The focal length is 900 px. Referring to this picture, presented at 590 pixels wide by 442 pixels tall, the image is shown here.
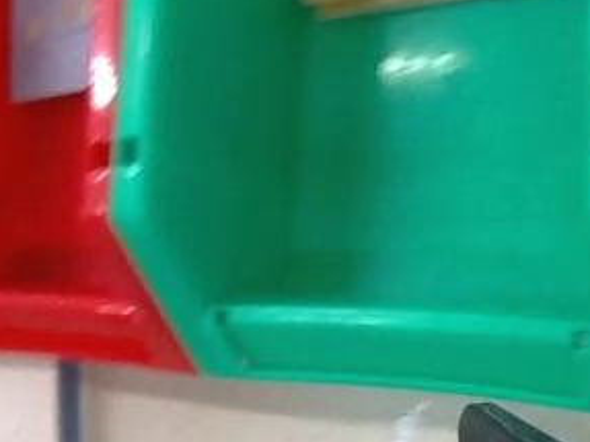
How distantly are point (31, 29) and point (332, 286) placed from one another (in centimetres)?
15.3

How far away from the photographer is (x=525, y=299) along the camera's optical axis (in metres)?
0.249

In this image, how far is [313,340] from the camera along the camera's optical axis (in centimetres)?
23.4

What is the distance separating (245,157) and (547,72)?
0.281ft

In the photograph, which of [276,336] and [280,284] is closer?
[276,336]

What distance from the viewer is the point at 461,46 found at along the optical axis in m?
0.268

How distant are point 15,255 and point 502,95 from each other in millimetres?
185

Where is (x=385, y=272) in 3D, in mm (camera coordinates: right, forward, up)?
(26, 268, -16)

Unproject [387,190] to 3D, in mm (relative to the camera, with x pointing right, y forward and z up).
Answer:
(27, 272, 8)

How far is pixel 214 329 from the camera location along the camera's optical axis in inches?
9.45

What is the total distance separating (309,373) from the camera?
0.239 metres

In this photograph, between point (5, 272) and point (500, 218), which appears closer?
point (500, 218)

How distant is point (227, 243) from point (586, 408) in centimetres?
10.2

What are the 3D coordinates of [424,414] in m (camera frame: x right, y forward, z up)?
(0.037, 0.258, -0.056)

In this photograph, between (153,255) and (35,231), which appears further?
(35,231)

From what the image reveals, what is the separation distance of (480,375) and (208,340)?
7.3 centimetres

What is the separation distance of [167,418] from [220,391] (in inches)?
0.93

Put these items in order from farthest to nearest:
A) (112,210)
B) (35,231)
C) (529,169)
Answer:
(35,231) > (529,169) > (112,210)

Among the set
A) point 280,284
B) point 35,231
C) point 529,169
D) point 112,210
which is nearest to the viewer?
point 112,210

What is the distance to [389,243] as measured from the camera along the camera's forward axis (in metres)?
0.269

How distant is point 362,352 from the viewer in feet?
0.752

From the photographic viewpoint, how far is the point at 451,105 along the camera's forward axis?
10.50 inches

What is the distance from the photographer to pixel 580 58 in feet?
0.828
